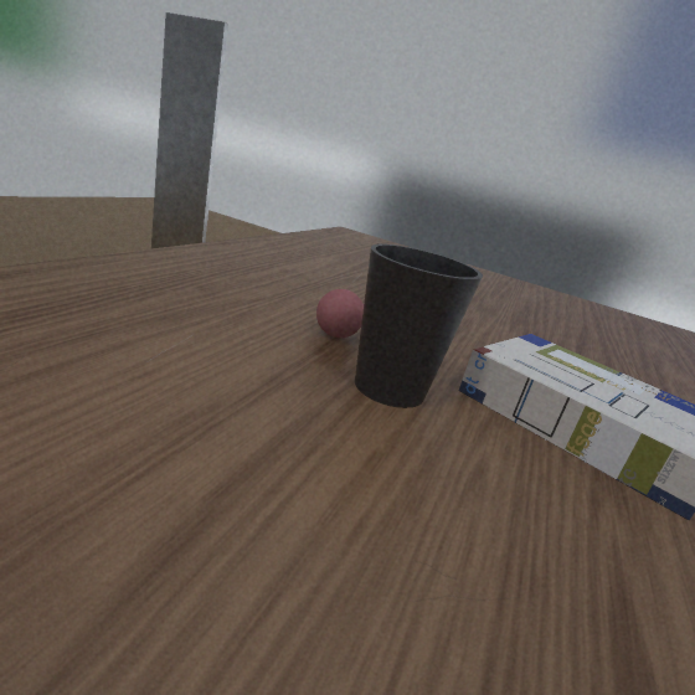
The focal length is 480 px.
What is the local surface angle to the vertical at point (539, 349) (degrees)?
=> 90
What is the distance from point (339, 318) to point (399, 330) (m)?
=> 0.10
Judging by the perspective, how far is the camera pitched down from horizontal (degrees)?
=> 22
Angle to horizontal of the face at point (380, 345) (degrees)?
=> 83
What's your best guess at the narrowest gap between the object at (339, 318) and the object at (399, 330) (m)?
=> 0.04
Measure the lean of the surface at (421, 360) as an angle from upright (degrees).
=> 7
